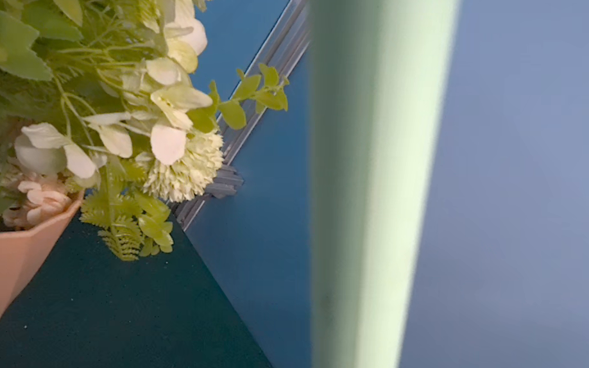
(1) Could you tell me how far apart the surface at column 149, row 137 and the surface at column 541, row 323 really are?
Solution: around 40 cm
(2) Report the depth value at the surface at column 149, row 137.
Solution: around 22 cm
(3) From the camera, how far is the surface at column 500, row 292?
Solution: around 43 cm
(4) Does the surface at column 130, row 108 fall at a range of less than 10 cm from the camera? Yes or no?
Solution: no
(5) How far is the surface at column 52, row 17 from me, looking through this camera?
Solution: around 20 cm
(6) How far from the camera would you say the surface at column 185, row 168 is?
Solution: around 26 cm
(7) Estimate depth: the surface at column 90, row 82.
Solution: around 21 cm
